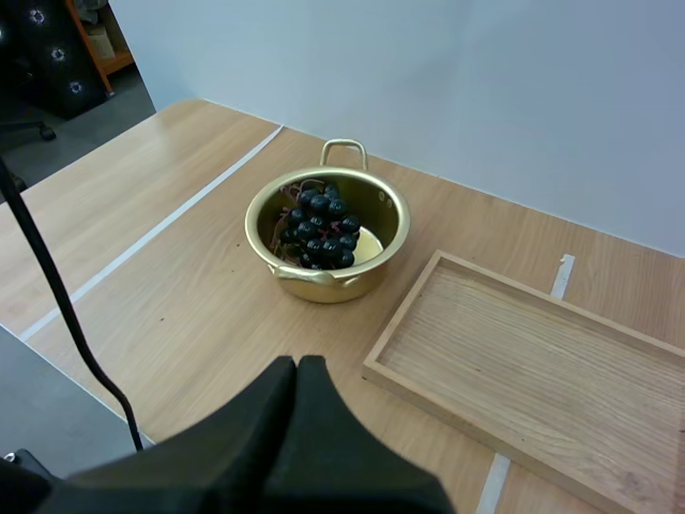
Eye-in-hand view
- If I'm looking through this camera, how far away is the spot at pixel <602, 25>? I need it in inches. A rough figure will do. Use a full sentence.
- The spot at pixel <602, 25> has a depth from the camera of 14 inches.
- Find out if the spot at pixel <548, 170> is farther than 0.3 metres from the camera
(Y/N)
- Y.
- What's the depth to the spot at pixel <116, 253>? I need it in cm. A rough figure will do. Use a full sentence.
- The spot at pixel <116, 253> is at a depth of 49 centimetres.
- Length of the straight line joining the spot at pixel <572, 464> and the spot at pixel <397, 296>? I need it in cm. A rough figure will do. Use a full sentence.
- The 3D distance between the spot at pixel <572, 464> and the spot at pixel <397, 296> comes to 21 centimetres.
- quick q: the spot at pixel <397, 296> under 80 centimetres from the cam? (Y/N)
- Y.
